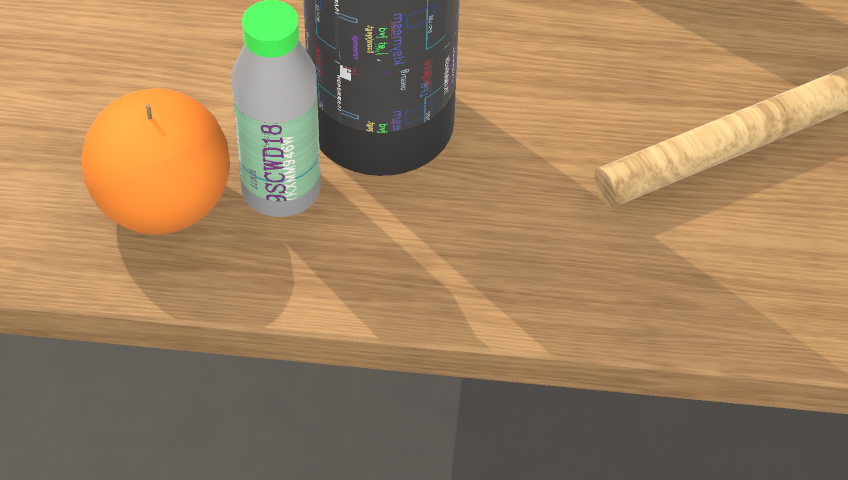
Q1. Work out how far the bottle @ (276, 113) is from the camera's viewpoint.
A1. Approx. 1122 mm

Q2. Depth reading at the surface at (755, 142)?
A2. Approx. 1216 mm

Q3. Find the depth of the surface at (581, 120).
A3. Approx. 1244 mm

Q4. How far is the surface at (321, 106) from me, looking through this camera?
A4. Approx. 1191 mm

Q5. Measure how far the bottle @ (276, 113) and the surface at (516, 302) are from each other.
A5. Approx. 174 mm

